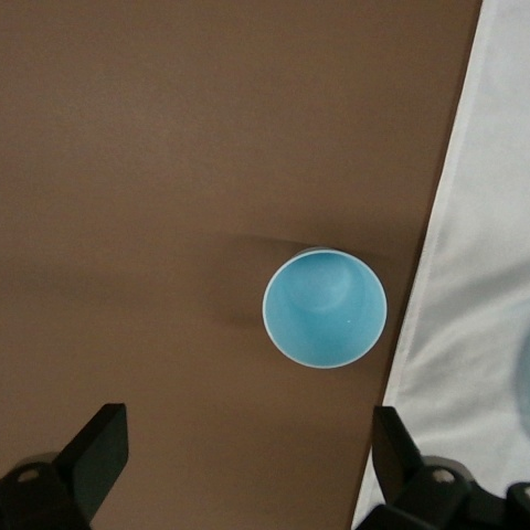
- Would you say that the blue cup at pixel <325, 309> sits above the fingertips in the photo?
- Yes.
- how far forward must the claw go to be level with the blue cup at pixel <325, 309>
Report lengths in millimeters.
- Still 185 mm.
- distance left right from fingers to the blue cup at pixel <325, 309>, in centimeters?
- 5.0 cm right or so.
